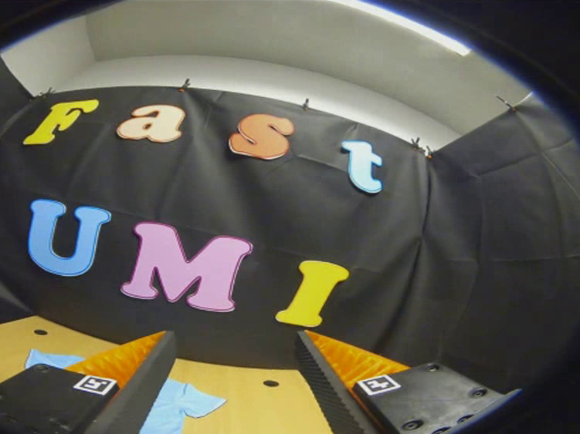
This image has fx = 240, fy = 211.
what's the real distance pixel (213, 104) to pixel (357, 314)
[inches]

40.3 in

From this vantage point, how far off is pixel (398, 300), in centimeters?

82.8 cm

